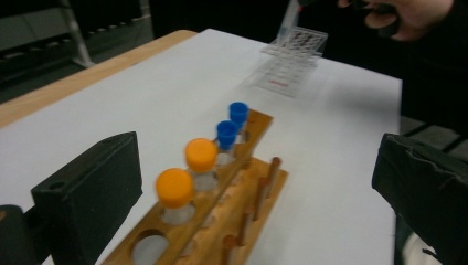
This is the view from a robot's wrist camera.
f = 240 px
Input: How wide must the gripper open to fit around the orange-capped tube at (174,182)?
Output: Approx. 0.7 inches
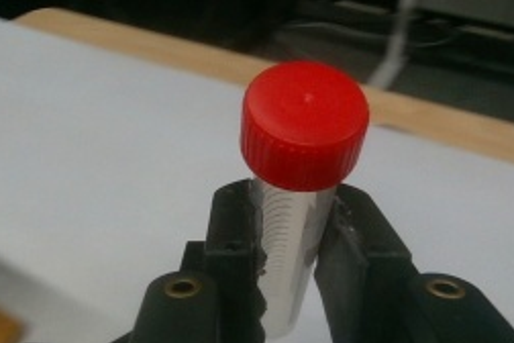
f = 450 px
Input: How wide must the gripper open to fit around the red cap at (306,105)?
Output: Approx. 0.6 inches
